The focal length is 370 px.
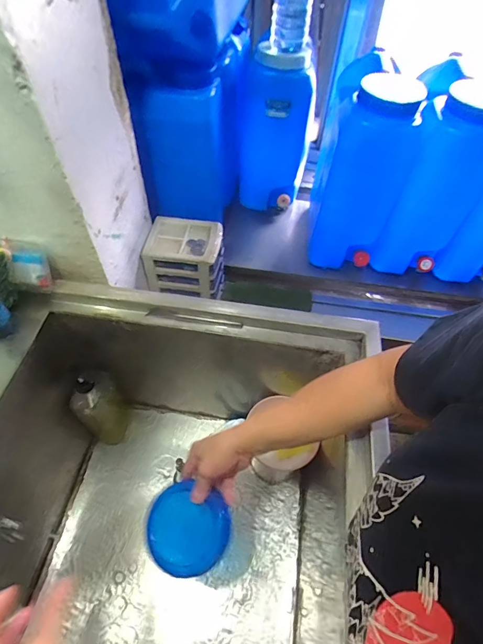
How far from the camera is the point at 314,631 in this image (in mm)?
717

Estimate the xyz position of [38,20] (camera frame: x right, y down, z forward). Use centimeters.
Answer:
(-22.6, -33.7, 41.3)

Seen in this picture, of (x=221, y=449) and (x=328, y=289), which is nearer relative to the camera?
(x=221, y=449)

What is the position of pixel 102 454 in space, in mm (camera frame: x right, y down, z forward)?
(-339, 324, 907)

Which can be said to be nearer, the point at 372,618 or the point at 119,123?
the point at 372,618

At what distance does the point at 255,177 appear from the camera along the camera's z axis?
1.098 m

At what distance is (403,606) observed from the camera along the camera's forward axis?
26.0 centimetres

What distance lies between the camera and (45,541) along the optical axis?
801mm

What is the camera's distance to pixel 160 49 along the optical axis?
0.731m

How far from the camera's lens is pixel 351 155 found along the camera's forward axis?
82.7 centimetres

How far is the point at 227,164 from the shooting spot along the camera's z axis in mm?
1012

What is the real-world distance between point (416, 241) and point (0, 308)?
929 mm

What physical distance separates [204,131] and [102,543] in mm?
956

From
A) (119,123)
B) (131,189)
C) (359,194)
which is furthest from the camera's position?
(359,194)

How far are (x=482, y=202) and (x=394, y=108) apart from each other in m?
0.325

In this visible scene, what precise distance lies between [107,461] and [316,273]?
74.5 centimetres

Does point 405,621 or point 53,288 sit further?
point 53,288

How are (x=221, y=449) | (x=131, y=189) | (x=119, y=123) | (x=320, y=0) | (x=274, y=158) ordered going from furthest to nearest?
(x=320, y=0)
(x=274, y=158)
(x=131, y=189)
(x=119, y=123)
(x=221, y=449)

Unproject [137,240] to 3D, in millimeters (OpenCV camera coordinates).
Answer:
(-230, -180, 819)

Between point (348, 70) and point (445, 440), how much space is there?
88.6cm

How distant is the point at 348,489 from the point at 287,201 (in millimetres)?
928

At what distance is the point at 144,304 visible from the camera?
64.2cm

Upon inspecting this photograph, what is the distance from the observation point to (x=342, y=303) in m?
0.990
